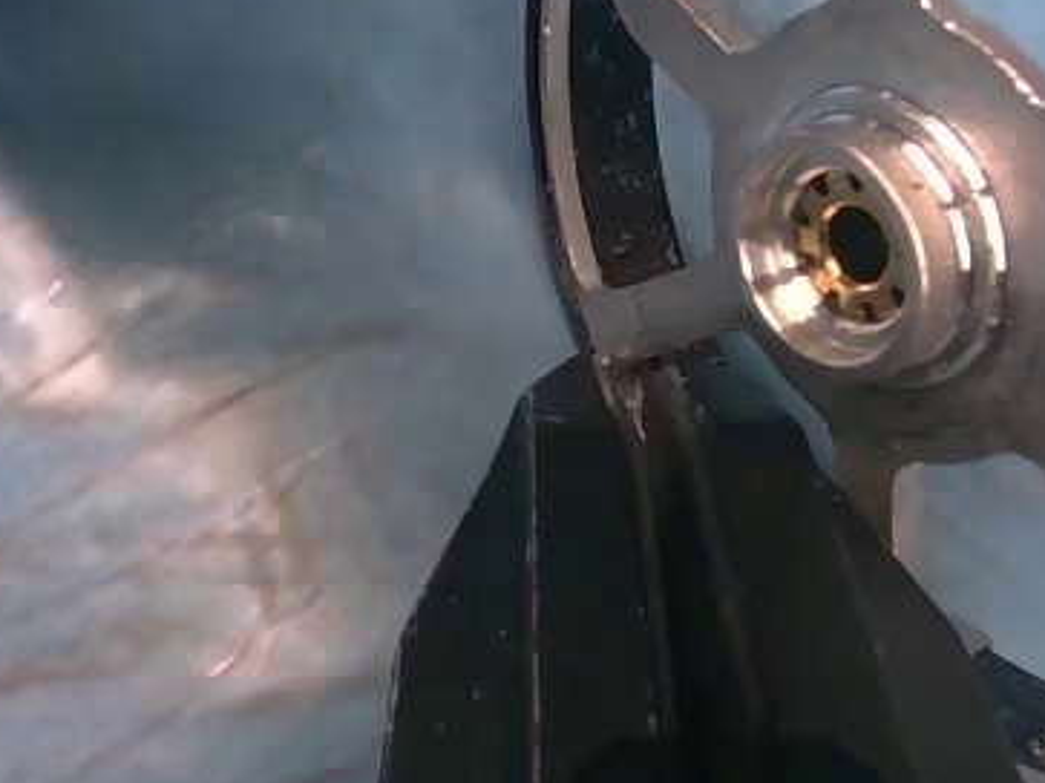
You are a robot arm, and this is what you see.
How wide does the hand have to open to take the central hub seen at (865, 211)?
Answer: A gripper closing on the central hub seen at (865, 211) needs an opening of about 17 mm.
Where along the depth axis is the spoked rotor, counting from the camera?
Answer: From the lens, the spoked rotor is about 69 mm away.
I'd like the distance from the camera to the central hub seen at (865, 211).
Answer: The camera sees the central hub seen at (865, 211) at a depth of 74 mm.
